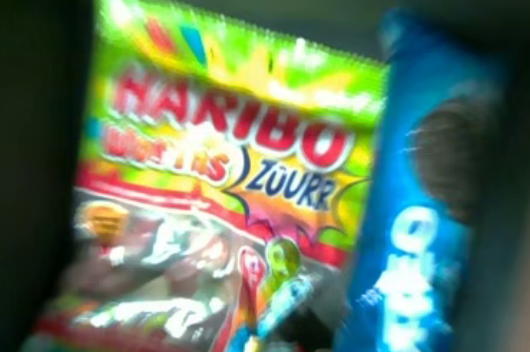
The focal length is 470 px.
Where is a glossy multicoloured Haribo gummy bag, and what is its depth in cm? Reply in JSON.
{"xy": [227, 155], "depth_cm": 20.1}
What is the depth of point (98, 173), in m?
0.217
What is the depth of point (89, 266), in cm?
22.1
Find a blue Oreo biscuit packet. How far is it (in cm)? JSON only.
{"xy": [393, 342], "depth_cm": 17.8}
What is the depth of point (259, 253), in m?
0.203
